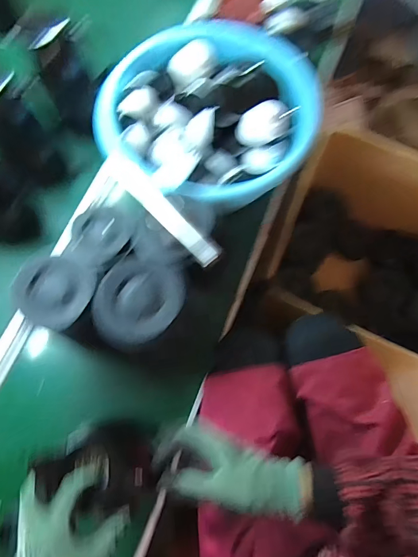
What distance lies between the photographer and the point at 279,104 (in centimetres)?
59.9

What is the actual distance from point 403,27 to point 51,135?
112.1 centimetres

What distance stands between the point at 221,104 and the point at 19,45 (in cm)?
35.2

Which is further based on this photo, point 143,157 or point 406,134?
point 406,134

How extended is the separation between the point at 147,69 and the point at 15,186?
0.33m

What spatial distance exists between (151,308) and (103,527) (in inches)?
9.90

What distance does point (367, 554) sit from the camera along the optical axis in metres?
0.33

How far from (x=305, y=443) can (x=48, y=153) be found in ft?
2.38

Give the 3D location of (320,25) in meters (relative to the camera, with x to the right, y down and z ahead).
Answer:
(0.256, -0.583, 0.811)

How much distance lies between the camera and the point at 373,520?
33.6 cm

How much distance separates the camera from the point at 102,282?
49.8cm

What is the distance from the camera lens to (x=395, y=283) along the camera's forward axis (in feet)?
3.64

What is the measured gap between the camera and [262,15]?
79.6cm

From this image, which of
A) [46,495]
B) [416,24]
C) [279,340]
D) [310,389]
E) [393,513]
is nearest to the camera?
[393,513]

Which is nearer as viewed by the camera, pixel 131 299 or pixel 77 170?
pixel 131 299

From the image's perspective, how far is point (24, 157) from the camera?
2.217ft

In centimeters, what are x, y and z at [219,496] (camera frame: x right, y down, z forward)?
(1.1, 22.7, 36.6)

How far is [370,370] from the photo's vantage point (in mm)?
562

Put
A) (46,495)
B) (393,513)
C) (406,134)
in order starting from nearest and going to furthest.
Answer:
(393,513) < (46,495) < (406,134)

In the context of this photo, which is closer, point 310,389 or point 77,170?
point 310,389

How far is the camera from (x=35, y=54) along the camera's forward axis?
0.60 meters

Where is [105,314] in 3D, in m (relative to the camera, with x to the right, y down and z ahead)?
(-0.139, 0.049, 0.475)

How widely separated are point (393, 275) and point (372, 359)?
0.65m
